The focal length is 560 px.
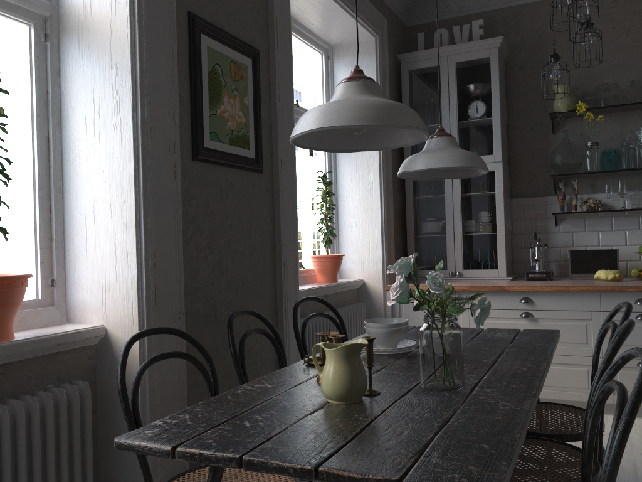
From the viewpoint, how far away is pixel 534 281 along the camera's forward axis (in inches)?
164

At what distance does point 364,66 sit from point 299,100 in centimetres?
737

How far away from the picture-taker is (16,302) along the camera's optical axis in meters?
1.75

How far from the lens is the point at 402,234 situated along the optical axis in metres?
4.75

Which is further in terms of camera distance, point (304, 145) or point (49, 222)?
point (49, 222)

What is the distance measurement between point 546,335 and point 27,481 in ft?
6.94

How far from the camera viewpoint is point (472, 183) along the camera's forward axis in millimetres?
4443

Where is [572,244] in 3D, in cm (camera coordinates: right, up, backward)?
(183, -3, -447)

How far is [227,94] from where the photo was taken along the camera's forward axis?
2.52m

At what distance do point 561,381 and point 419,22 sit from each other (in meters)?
3.27

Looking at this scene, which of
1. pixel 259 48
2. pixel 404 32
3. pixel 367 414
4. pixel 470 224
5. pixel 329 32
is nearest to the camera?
pixel 367 414

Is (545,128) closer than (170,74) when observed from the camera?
No

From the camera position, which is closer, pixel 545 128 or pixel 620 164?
pixel 620 164

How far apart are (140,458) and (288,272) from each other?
4.58 ft

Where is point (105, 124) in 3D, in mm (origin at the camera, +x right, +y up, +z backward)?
(-888, 430, -2054)

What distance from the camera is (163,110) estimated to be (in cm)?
211

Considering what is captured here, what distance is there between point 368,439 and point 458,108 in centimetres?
366

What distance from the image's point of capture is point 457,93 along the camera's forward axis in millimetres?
4486

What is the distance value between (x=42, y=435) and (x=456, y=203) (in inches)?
134

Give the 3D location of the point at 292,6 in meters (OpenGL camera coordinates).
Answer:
(-0.35, 1.55, -3.68)

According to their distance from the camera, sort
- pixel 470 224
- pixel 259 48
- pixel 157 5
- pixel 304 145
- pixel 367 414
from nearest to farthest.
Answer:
pixel 367 414, pixel 304 145, pixel 157 5, pixel 259 48, pixel 470 224

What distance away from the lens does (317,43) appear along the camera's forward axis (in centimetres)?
427

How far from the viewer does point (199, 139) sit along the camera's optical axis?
7.58 feet
